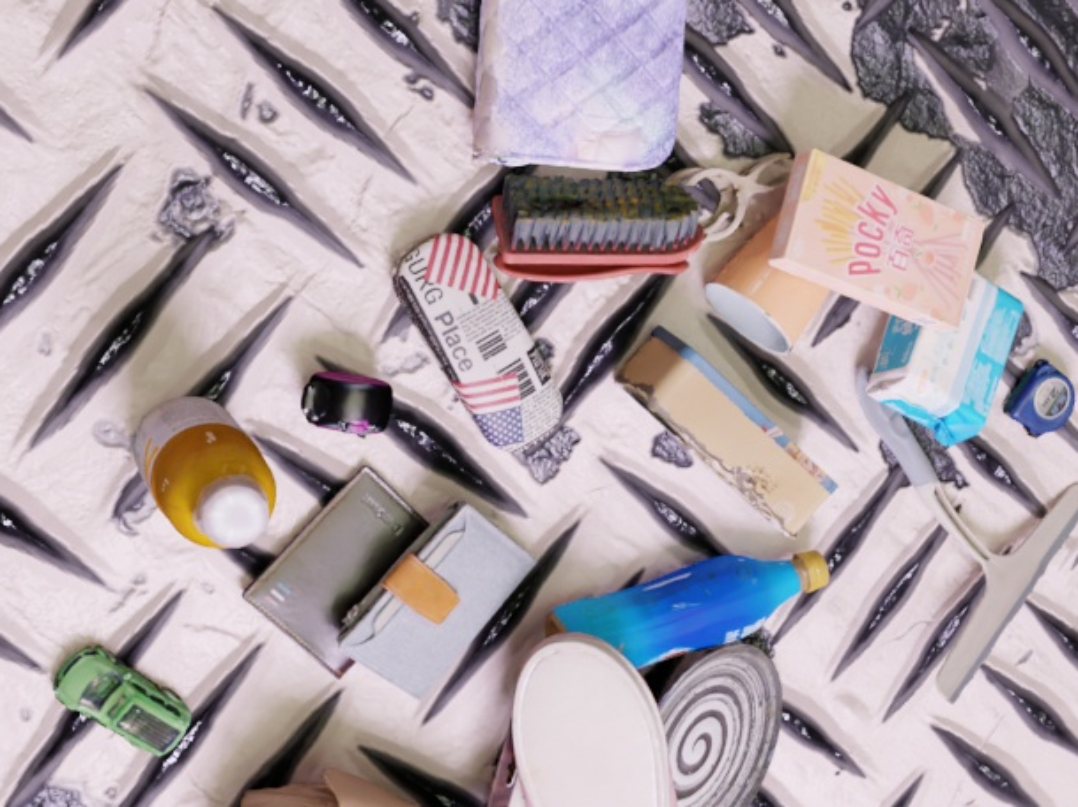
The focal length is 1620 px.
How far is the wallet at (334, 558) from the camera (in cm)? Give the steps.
Edges: (406, 501), (288, 636)
Physical size ≈ 12.3 cm
Size in the image = √((406 − 288)² + (636 − 501)²) = 179 px
Depth = focal length × physical size / size in the image = 1620 × 12.3 / 179 = 111.3 cm
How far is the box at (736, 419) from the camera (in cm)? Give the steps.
Edges: (634, 347), (815, 513)
Physical size ≈ 17.8 cm
Size in the image = √((815 − 634)² + (513 − 347)²) = 246 px
Depth = focal length × physical size / size in the image = 1620 × 17.8 / 246 = 117.2 cm
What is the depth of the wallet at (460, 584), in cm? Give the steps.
Edges: (498, 527), (375, 674)
Physical size ≈ 13.2 cm
Size in the image = √((498 − 375)² + (674 − 527)²) = 192 px
Depth = focal length × physical size / size in the image = 1620 × 13.2 / 192 = 111.4 cm
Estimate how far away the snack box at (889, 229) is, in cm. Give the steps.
Edges: (782, 202), (971, 283)
Physical size ≈ 14.7 cm
Size in the image = √((971 − 782)² + (283 − 202)²) = 206 px
Depth = focal length × physical size / size in the image = 1620 × 14.7 / 206 = 115.6 cm
